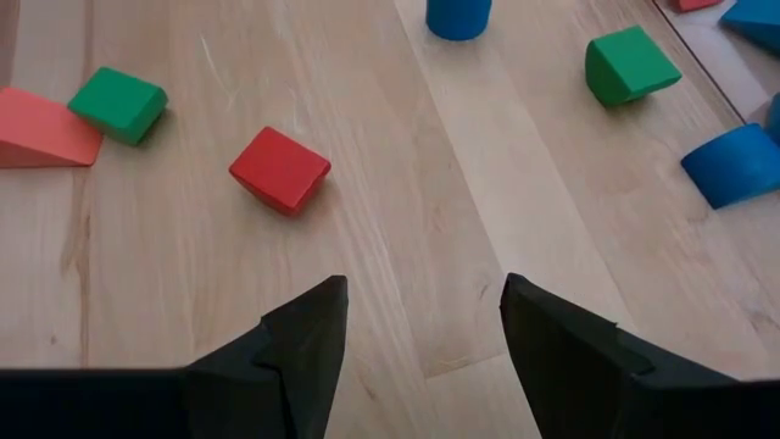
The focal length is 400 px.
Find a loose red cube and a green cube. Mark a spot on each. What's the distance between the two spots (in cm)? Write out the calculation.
Loose red cube: pixel (279, 170), depth ~ 18.2 cm
Green cube: pixel (116, 104), depth ~ 19.9 cm
Gap in the image plane ~ 9.5 cm
Depth gap = 19.9 - 18.2 = 1.7 cm
Straight-line distance = sqrt(gap in the image plane**2 + depth gap**2) = sqrt(9.5**2 + 1.7**2) = 9.7 cm
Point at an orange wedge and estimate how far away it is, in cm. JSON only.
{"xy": [42, 129], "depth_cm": 19.8}
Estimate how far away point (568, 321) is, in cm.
7.8
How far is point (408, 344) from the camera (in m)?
0.17
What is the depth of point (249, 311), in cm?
17.8
